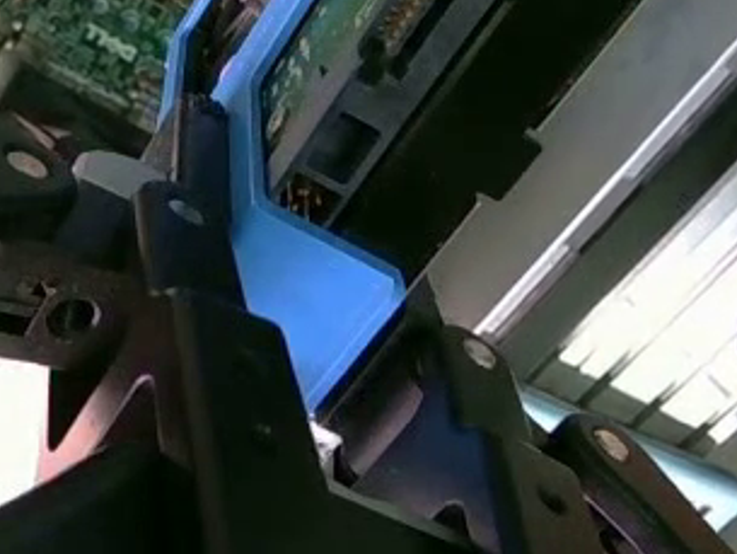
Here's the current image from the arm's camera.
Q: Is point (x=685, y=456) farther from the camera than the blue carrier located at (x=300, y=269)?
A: Yes
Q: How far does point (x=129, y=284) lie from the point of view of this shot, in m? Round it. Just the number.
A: 0.11
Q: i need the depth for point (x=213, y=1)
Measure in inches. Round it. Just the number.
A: 9
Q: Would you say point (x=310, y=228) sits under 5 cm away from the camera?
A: No
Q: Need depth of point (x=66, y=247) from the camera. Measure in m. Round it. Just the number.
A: 0.11
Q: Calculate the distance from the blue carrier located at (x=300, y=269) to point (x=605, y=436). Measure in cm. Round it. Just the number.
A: 4
